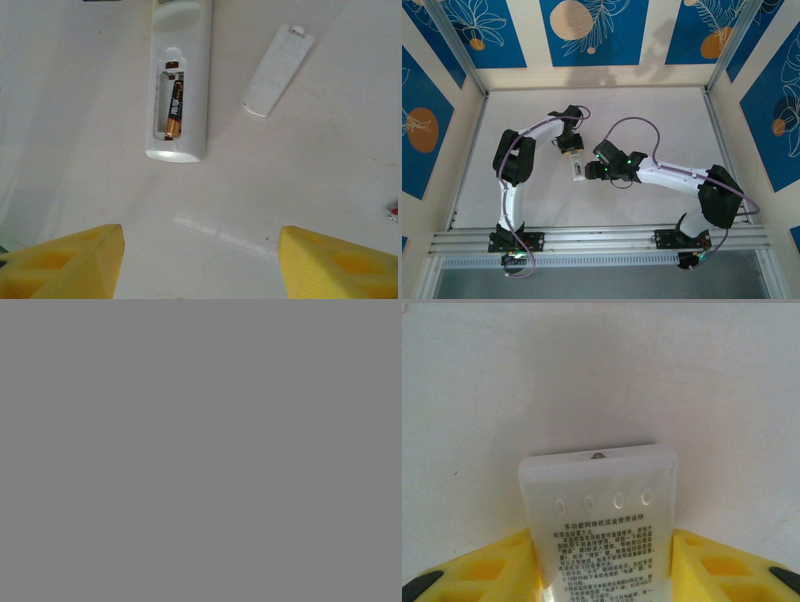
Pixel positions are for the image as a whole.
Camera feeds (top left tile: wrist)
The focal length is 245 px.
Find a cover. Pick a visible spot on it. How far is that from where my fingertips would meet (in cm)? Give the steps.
Where the fingertips would meet: pixel (201, 236), depth ~ 9.4 cm
Cover: pixel (276, 71), depth ~ 16.6 cm
Forward = object depth - fingertip depth = 16.6 - 9.4 = 7.2 cm
Right of the fingertips ~ 5.3 cm
Down from the fingertips ~ -8.7 cm
Straight-line distance = sqrt(forward**2 + right**2 + down**2) = sqrt(7.2**2 + 5.3**2 + (-8.7)**2) = 12.5 cm
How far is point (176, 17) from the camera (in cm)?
18.5
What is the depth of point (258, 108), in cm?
17.3
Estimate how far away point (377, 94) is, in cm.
14.6
